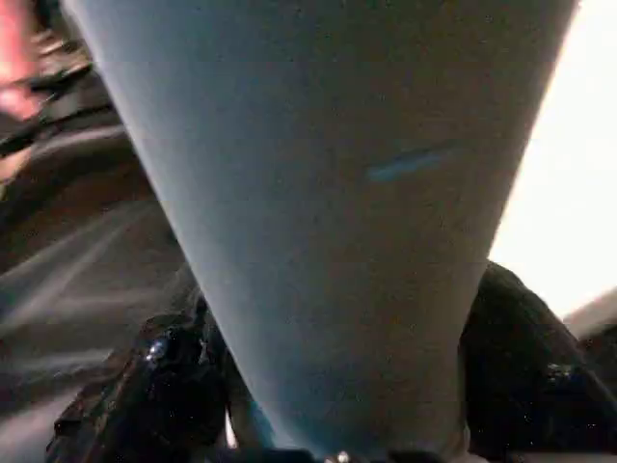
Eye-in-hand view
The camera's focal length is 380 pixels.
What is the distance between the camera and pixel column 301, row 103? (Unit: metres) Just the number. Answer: 0.038
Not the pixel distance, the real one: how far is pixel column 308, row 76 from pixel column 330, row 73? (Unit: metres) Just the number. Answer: 0.002
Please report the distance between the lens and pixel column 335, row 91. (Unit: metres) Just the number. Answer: 0.038
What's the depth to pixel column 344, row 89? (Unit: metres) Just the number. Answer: 0.038
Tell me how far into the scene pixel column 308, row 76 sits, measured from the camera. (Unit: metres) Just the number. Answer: 0.037
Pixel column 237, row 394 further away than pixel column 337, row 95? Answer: yes
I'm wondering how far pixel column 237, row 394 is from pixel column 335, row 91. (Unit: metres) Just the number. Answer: 0.068
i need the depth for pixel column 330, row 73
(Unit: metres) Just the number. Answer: 0.037
